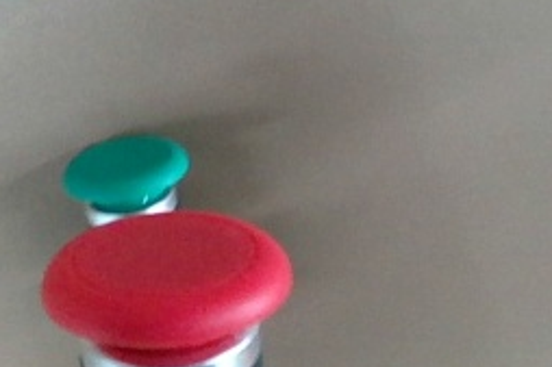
Tell me the distance between the camera and the red button.
[A] 238 millimetres [B] 124 millimetres [C] 34 millimetres [D] 64 millimetres
=> B
Jaw opening for the red button?
[A] 38 millimetres [B] 18 millimetres
=> A
